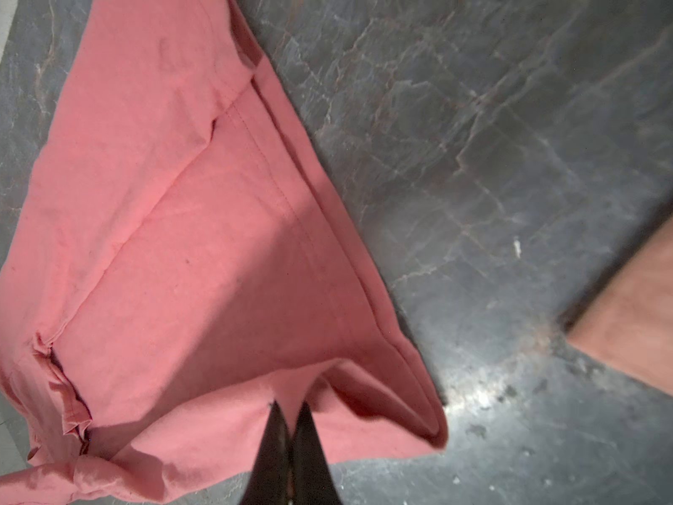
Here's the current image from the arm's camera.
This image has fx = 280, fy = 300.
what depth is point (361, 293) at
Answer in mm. 144 mm or so.
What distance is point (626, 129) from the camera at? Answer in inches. 4.1 in or so.
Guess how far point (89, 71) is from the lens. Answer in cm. Looks like 16.2 cm.
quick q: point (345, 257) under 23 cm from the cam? yep
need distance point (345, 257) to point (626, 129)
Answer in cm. About 10.2 cm, straight-line.
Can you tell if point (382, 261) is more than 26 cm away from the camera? nope
